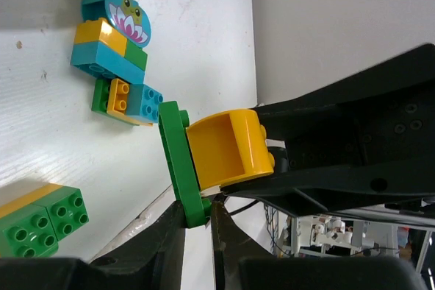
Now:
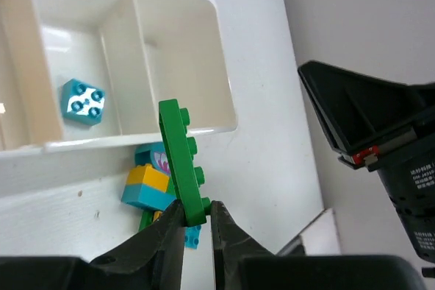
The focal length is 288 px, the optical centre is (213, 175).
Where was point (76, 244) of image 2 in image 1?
[23, 110]
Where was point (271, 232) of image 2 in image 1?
hidden
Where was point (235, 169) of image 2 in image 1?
[186, 47]
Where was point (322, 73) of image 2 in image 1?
moved
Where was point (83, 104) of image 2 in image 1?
out of view
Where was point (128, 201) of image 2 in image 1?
[80, 63]
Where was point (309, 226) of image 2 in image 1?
hidden
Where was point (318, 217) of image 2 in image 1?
hidden
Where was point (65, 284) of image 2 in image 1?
on the gripper
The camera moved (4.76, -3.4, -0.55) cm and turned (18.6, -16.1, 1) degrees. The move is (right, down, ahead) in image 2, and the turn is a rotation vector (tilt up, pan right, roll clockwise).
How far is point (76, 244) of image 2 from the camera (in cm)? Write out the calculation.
In image 1: (23, 110)
Lens distortion: small
Without the rotation = (23, 110) rotated by (-18.6, 16.1, -1) degrees = (125, 210)
Parallax in x = 125 - 76 = 49 px
Pixels from centre = 125 - 213 = -88 px
Depth = (focal length * move right - pixels from centre * move ahead) / parallax = (288 * 4.76 - (-88) * (-0.55)) / 49 = (1370.88 - 48.4) / 49 = 1322.48 / 49 = 27.0 cm
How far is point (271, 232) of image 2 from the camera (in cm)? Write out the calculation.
In image 1: hidden, so can't triangulate
Depth ≈ 52.2 cm
